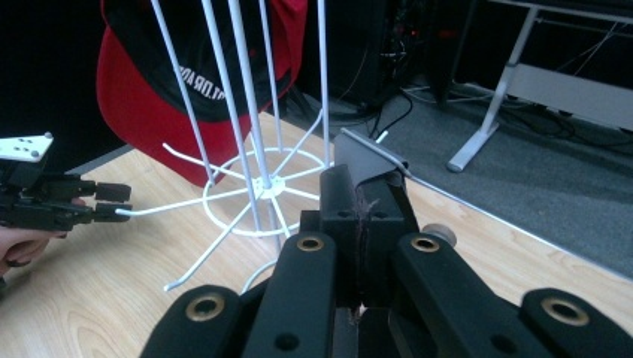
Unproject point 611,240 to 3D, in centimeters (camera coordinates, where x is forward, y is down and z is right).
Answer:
(118.9, 23.1, 109.0)

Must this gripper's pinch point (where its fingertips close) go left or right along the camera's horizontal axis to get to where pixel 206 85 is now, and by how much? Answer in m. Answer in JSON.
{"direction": "left", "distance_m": 0.129}

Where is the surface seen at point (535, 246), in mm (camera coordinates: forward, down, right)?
(457, 97, 311)

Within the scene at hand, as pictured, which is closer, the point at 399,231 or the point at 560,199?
the point at 399,231

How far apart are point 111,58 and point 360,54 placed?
1.480 metres

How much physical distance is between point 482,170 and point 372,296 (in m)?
1.587

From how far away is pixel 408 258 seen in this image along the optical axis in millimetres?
69

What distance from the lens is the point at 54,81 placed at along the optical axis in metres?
1.115

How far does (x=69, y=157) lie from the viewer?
4.172 ft

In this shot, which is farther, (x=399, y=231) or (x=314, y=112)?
(x=314, y=112)

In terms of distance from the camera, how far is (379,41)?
1.548 metres

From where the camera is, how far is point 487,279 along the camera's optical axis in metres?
0.420

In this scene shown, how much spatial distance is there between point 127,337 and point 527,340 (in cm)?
43.6

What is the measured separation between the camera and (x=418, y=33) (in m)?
1.883

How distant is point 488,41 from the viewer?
73.05 inches

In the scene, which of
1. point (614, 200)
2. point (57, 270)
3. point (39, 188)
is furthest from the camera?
point (614, 200)

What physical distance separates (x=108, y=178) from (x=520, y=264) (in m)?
0.668

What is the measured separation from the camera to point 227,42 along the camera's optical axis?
0.333 meters

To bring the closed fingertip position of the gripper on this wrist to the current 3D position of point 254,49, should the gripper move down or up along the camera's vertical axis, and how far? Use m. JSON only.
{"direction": "up", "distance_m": 0.141}

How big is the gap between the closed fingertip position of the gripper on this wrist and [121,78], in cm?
32.4

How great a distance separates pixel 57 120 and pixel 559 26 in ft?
6.893

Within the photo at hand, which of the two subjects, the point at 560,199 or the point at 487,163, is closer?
the point at 560,199

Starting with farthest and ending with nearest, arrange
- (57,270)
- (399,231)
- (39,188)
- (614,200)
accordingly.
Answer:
(614,200), (57,270), (39,188), (399,231)

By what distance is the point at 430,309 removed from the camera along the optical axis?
5.8 cm

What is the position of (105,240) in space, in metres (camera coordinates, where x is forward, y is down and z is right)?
(0.470, 0.091, -0.307)

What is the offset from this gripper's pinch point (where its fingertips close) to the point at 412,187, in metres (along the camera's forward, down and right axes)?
(0.436, 0.008, 0.155)

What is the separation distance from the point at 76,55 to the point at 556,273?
1468mm
